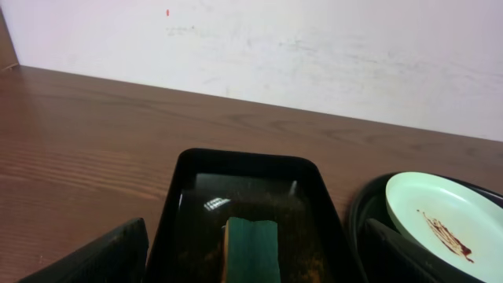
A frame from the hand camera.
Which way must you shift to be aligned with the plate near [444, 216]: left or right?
Right, no doubt.
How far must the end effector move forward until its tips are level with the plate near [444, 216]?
7.9 inches ahead.
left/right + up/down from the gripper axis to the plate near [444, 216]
You'd move 10.5 inches to the right and 6.9 inches down.
